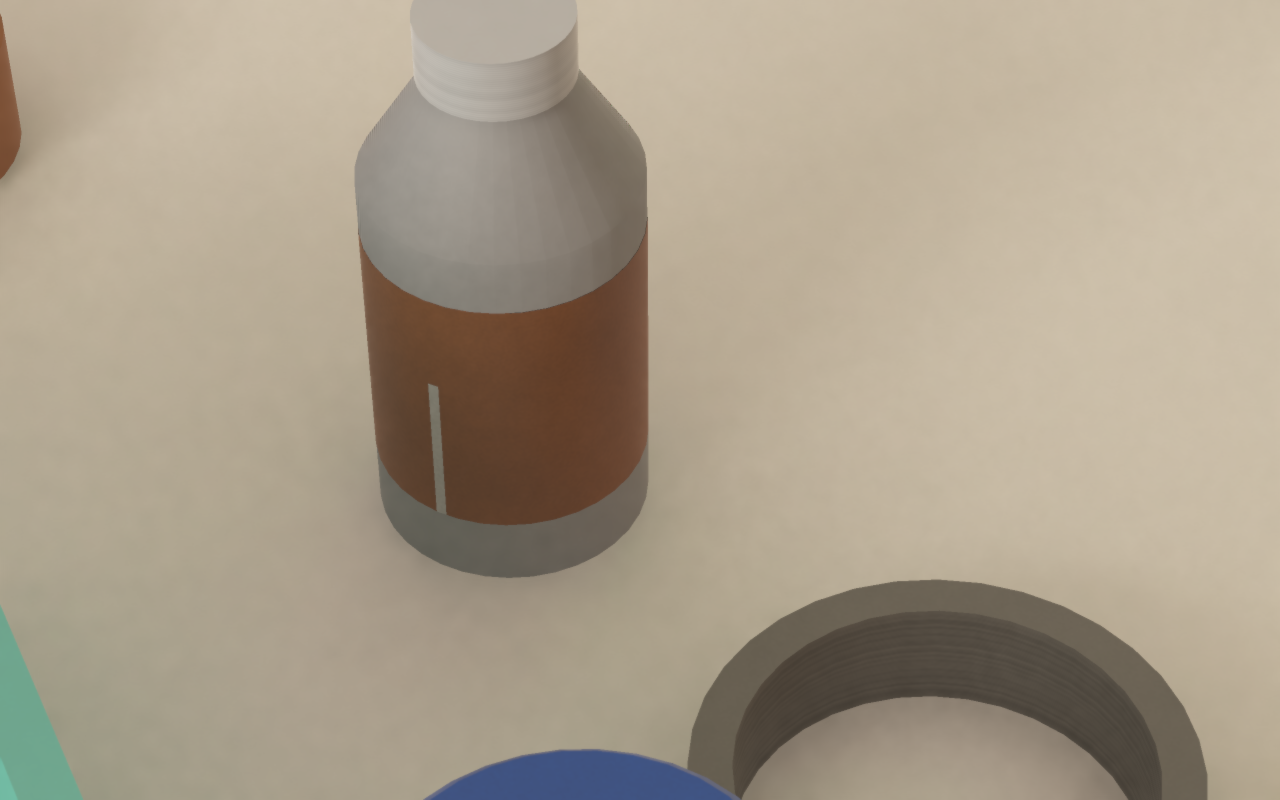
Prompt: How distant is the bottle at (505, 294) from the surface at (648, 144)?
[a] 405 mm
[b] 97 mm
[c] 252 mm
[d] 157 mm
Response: d

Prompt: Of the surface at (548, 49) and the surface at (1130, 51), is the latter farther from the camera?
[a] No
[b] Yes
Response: b

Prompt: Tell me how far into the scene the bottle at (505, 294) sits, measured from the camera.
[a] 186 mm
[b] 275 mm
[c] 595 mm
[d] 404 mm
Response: c

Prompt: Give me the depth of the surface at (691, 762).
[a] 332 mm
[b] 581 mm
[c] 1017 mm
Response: b

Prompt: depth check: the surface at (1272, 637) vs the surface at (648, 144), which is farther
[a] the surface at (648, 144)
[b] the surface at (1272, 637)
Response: a

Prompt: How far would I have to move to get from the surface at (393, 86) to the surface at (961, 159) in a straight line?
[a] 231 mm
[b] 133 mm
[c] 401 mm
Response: b

